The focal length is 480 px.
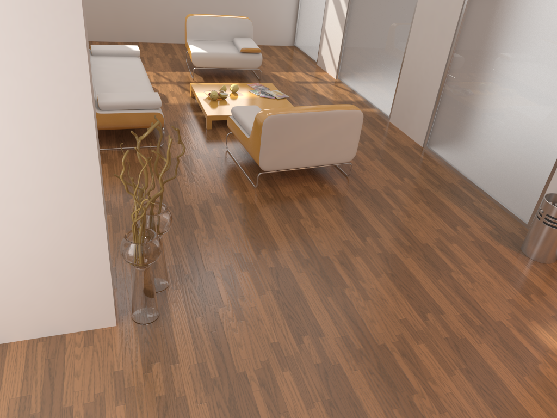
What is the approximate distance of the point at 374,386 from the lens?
7.94ft

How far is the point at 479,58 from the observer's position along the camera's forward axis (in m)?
4.22

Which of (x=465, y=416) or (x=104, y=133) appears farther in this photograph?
(x=104, y=133)

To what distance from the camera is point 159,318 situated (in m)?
2.66

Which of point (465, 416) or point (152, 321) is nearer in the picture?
point (465, 416)

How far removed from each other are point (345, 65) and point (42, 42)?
17.5 feet

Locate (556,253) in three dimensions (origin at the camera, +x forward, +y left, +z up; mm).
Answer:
(3438, -1979, -316)

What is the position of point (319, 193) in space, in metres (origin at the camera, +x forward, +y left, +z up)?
(4.02, -0.34, 0.13)

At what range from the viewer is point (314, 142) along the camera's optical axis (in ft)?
12.9

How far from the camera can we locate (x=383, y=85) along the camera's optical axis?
18.8ft

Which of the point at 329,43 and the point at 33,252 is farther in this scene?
the point at 329,43

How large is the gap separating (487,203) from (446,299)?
4.85 feet

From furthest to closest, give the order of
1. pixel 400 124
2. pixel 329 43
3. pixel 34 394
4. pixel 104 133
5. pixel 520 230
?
pixel 329 43 > pixel 400 124 > pixel 104 133 > pixel 520 230 > pixel 34 394

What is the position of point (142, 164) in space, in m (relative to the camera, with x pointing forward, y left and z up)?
(2.24, 0.63, 0.21)

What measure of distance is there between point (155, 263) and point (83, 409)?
2.75ft

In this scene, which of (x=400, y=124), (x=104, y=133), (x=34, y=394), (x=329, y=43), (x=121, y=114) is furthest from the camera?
(x=329, y=43)

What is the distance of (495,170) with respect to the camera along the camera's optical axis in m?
4.16

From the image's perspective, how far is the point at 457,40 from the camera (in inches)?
176

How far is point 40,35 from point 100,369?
153cm

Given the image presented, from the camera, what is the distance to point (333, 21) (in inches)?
266

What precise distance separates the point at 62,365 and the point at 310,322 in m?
1.30

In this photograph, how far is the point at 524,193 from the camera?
153 inches

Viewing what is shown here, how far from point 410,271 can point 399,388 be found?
0.99m
